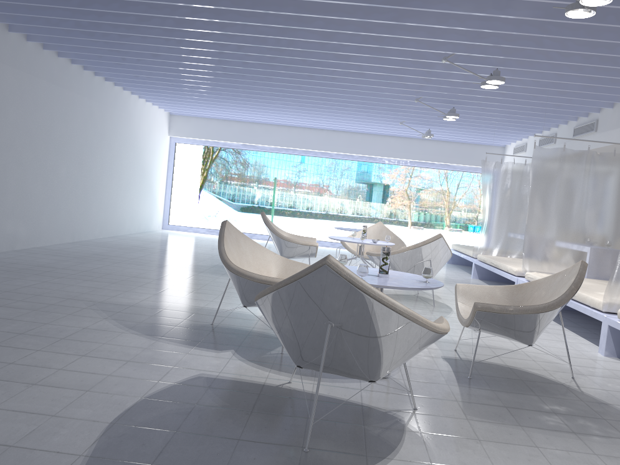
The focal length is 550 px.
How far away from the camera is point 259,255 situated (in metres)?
4.07

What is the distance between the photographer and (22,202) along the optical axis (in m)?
6.70

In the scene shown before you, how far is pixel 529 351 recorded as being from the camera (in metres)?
4.13

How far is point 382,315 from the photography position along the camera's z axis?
7.09 ft

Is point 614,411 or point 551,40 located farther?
point 551,40

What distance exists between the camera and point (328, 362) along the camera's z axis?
2.37m

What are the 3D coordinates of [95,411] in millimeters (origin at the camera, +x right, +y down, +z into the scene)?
(-884, 739, 2288)

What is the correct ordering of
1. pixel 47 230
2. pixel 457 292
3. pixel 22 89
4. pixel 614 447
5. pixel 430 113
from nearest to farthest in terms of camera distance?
1. pixel 614 447
2. pixel 457 292
3. pixel 22 89
4. pixel 47 230
5. pixel 430 113

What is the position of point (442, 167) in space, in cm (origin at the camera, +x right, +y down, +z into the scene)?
(277, -136, 1152)

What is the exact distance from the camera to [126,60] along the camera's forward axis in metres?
7.08

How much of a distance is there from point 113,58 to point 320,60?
2.92 metres

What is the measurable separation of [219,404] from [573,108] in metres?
6.42

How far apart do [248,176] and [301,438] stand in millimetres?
11516

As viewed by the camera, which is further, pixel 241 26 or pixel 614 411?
pixel 241 26

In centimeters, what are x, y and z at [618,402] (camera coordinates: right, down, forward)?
(174, 96, 312)

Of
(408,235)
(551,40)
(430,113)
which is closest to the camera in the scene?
(551,40)

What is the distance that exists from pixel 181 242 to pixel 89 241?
5.37 feet

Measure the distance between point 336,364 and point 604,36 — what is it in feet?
12.0

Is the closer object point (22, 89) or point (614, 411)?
point (614, 411)

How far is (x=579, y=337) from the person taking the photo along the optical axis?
486cm

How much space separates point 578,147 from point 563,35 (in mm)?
3691

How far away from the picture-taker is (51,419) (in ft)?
7.13

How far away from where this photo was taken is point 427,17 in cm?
443
